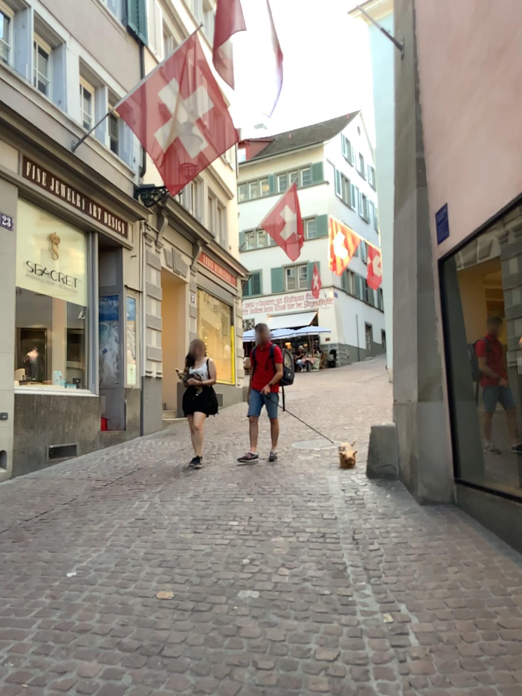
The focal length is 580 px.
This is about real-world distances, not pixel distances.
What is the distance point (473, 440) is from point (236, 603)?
2572mm

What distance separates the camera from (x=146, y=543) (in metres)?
3.80

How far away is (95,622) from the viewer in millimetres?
2709

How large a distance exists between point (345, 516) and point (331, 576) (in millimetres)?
1110

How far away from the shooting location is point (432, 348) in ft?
15.7

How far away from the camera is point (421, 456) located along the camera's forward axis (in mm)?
4797

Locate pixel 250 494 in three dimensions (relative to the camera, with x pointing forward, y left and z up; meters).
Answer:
(5.00, 0.08, -1.34)

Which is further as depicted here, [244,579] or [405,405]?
[405,405]

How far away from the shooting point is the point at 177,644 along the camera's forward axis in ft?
8.25

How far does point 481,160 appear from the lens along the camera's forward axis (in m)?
3.85

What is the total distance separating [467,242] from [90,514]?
3541mm

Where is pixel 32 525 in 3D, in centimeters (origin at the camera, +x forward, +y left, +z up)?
(430, 170, -138)

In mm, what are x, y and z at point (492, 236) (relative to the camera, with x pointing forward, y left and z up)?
(4070, -1643, 735)

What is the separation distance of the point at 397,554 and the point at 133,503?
7.49ft

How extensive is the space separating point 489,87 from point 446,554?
2.94m

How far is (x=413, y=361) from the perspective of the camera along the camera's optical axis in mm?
4828

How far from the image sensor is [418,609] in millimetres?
2805

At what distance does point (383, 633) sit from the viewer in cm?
260

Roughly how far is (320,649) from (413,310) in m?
3.09
